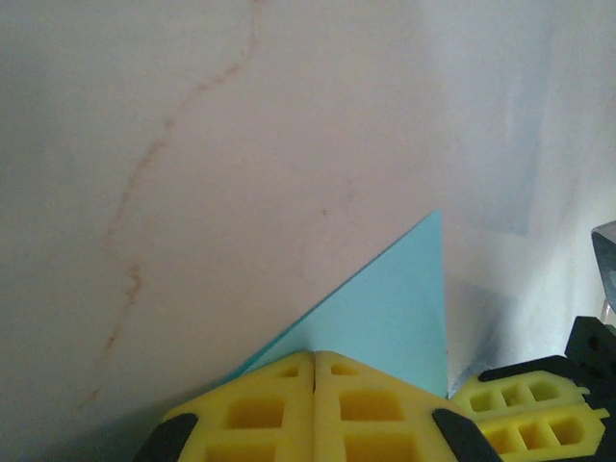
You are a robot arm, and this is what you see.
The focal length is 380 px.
Q: Does the end effector need a leftward or rightward shift to align with the paper at (385, 308)?
A: Right.
Q: What depth does the camera see the paper at (385, 308) at?
A: 116 millimetres.
